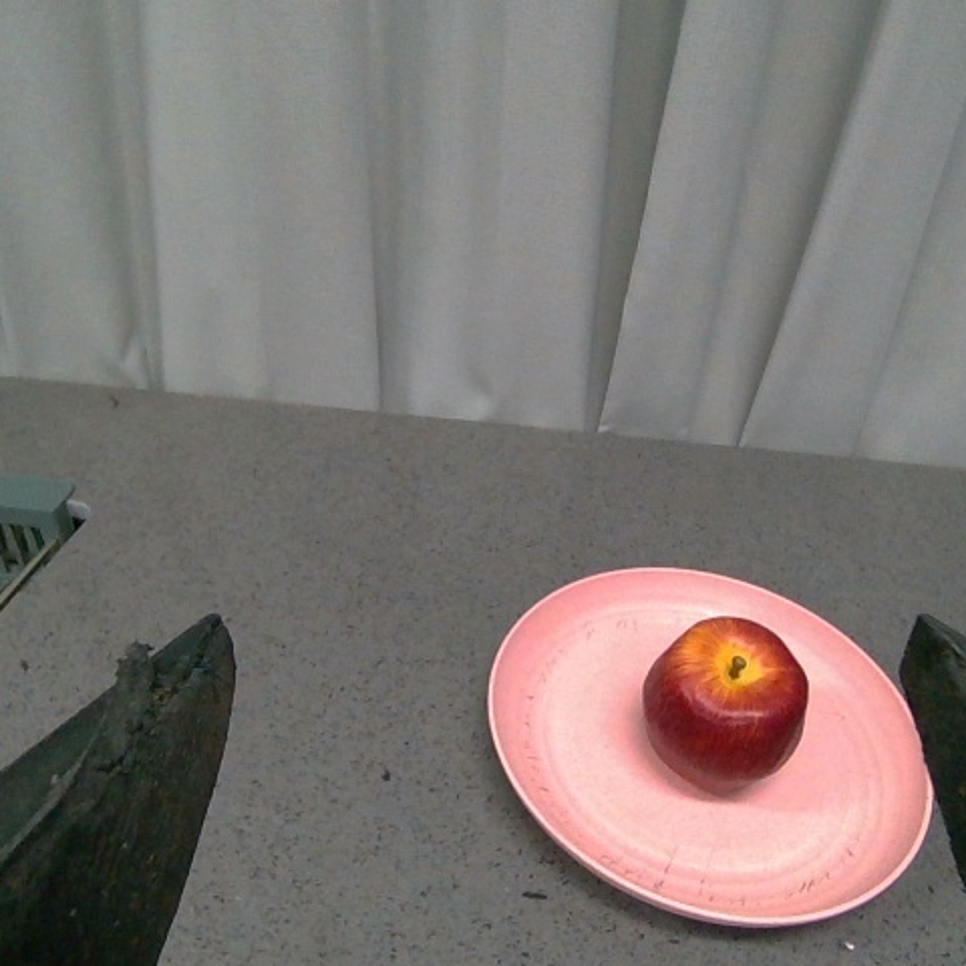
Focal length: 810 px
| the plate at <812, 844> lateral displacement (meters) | right 0.15 |
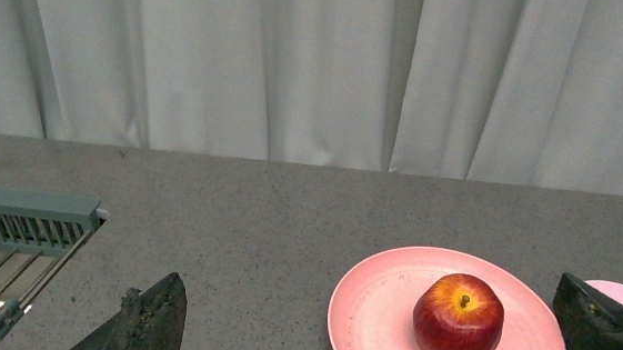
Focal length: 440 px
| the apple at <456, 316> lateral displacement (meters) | right 0.10 |
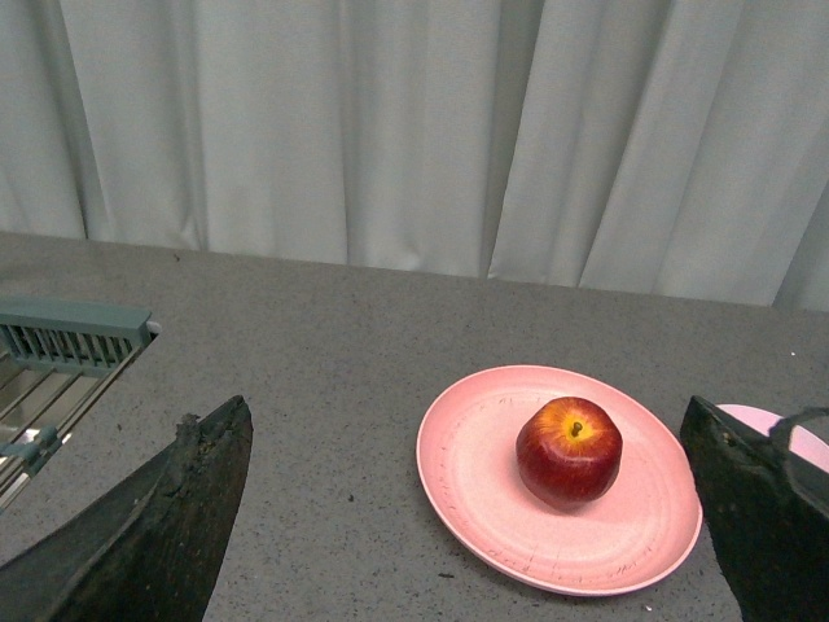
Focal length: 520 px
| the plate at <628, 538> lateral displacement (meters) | right 0.15 |
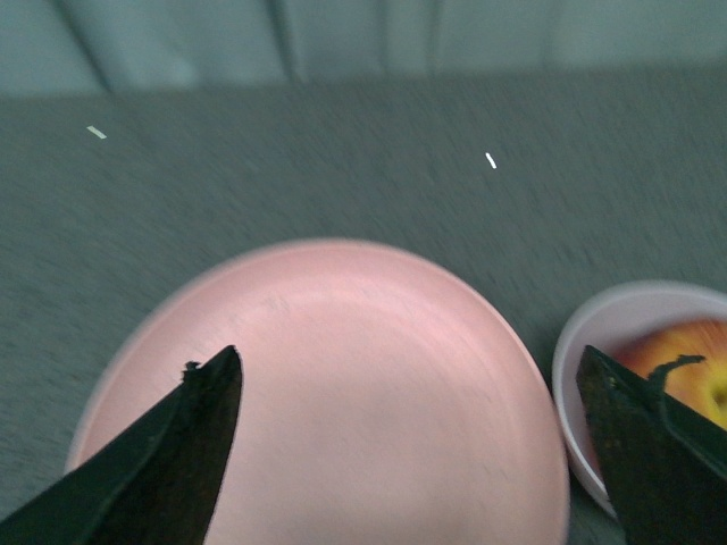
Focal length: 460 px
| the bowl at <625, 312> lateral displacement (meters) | right 0.12 |
